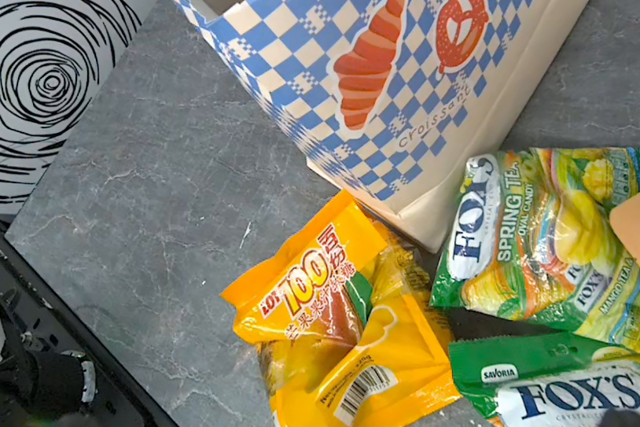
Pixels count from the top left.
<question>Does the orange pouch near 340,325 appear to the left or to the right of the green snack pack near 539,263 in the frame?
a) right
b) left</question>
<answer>b) left</answer>
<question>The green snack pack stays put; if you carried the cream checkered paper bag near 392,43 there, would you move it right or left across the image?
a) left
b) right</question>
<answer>b) right</answer>
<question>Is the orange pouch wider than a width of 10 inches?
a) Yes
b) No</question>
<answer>b) No</answer>
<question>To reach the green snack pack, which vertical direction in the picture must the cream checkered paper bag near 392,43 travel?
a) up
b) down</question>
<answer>b) down</answer>
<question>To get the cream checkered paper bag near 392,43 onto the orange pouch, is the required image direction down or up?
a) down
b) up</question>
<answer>a) down</answer>
